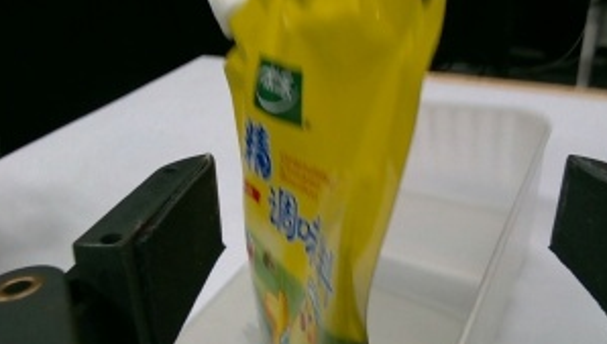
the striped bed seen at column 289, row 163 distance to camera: Not in this picture
relative depth pixel column 25, row 251 wrt pixel column 447, row 304: 0.152 m
viewer distance to pixel column 119, row 104: 0.686 m
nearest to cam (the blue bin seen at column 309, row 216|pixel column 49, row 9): Not in frame
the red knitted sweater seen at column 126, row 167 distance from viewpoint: Not in frame
the bin seen at column 467, row 224 or pixel column 151, row 308 in front: Pixel column 151, row 308
